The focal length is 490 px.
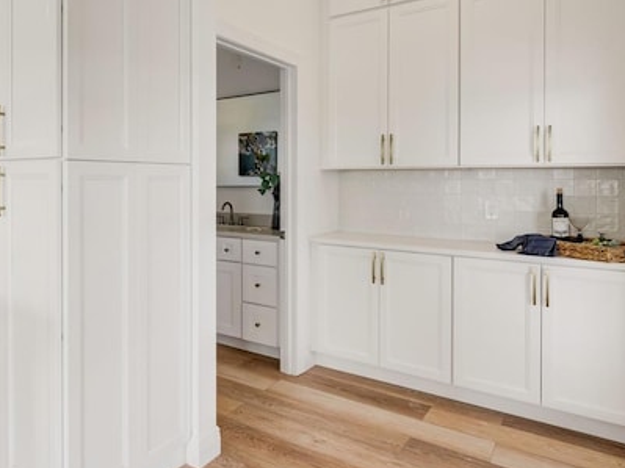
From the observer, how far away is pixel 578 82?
2.76 meters

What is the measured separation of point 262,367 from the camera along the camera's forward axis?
3.46 meters

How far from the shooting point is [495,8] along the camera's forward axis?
2.93 meters

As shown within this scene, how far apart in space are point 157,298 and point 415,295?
1661 millimetres

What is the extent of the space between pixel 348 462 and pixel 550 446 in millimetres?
1032

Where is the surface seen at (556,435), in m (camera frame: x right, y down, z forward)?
(1.23, 1.03, 2.74)

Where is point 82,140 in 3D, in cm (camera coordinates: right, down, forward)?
(-80, -33, 160)

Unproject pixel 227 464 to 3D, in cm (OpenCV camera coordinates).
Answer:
(-40, 105, 225)

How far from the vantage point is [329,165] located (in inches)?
136

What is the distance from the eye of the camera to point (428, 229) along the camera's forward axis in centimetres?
352

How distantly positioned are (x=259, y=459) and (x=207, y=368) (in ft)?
1.60

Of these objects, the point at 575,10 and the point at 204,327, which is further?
the point at 575,10

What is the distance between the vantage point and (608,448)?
265 cm

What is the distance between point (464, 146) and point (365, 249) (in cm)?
86

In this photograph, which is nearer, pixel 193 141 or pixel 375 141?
pixel 193 141

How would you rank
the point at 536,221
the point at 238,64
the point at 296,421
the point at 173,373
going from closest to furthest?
the point at 173,373 < the point at 296,421 < the point at 536,221 < the point at 238,64

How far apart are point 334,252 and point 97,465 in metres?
1.95

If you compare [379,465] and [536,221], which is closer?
[379,465]

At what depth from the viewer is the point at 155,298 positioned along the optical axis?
6.48 ft

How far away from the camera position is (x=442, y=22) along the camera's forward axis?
3.06 metres

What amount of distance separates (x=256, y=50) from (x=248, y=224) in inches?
74.9

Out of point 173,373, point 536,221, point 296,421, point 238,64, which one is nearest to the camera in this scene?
point 173,373

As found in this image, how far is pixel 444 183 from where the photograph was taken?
11.3 ft
